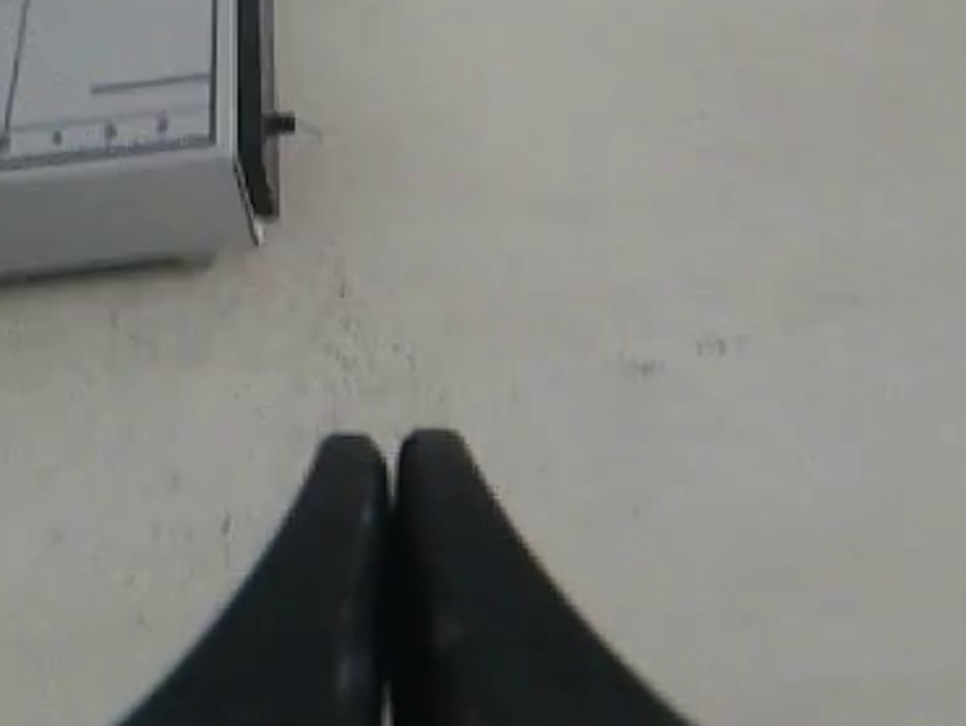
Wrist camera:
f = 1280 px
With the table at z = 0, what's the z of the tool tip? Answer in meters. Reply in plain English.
The tips are 0.100m up.
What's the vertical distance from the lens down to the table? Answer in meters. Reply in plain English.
The camera is at 0.212m.
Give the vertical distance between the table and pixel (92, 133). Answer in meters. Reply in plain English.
Its height is 0.037m.
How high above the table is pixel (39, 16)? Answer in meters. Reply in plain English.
It's 0.037m up.
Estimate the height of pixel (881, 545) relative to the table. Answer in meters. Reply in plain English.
It's 0.000m up.
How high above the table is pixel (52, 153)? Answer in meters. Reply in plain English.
Its height is 0.038m.
